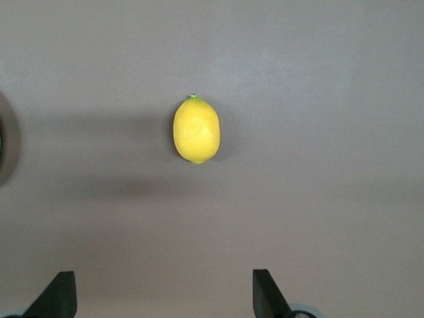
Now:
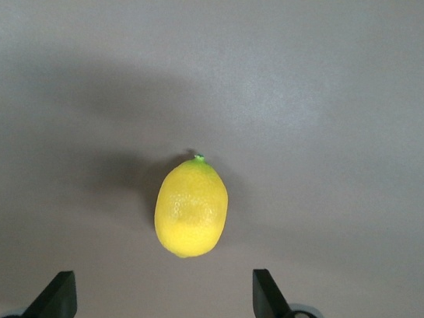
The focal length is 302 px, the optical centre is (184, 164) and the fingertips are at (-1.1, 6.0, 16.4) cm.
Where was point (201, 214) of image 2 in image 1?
[200, 126]
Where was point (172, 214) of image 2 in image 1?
[183, 132]
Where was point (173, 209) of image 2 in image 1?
[182, 128]
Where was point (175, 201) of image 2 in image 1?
[183, 123]
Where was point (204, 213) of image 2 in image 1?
[202, 125]
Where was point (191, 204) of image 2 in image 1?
[193, 121]
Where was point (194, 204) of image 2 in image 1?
[194, 121]
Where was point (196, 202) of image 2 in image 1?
[195, 119]
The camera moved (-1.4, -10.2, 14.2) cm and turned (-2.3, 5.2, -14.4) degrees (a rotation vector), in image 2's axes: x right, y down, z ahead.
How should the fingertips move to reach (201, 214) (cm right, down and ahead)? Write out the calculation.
Same point in image 1: (200, 126)
Lens distortion: small
With the camera's turn undone = (200, 126) rotated by (2.3, -5.2, 14.4) degrees = (183, 116)
Shift in y = 116 - 214 = -98 px
Pixels from centre = 116 - 164 = -48 px
Depth = (focal length · move down - pixels from centre · move ahead) / shift = (302 · (-10.2) - (-48) · 14.2) / (-98) = (-3080.4 - (-681.6)) / (-98) = -2398.8 / (-98) = 24.5 cm
Right of the camera = (x - centre x) · depth / focal length = (201 - 184) · 24.5 / 302 = 1.4 cm
Down from the camera = (y - centre y) · depth / focal length = (214 - 164) · 24.5 / 302 = 4.1 cm
From the fingertips = (right, down, depth) - fingertips = (1.4, 4.1, 24.5) - (-1.1, 6.0, 16.4) = (2.5, -1.9, 8.1) cm
Between the fingers? no
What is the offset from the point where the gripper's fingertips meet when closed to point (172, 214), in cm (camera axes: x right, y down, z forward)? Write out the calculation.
Same point in image 1: (183, 132)
Lens distortion: small
With the camera's turn undone = (183, 132) rotated by (2.3, -5.2, 14.4) degrees = (165, 117)
Shift in y = 117 - 214 = -97 px
Pixels from centre = 117 - 164 = -47 px
Depth = (focal length · move down - pixels from centre · move ahead) / shift = (302 · (-10.2) - (-47) · 14.2) / (-97) = (-3080.4 - (-667.4)) / (-97) = -2413 / (-97) = 24.9 cm
Right of the camera = (x - centre x) · depth / focal length = (172 - 184) · 24.9 / 302 = -1.0 cm
Down from the camera = (y - centre y) · depth / focal length = (214 - 164) · 24.9 / 302 = 4.1 cm
From the fingertips = (right, down, depth) - fingertips = (-1.0, 4.1, 24.9) - (-1.1, 6.0, 16.4) = (0.1, -1.9, 8.5) cm
Between the fingers? no
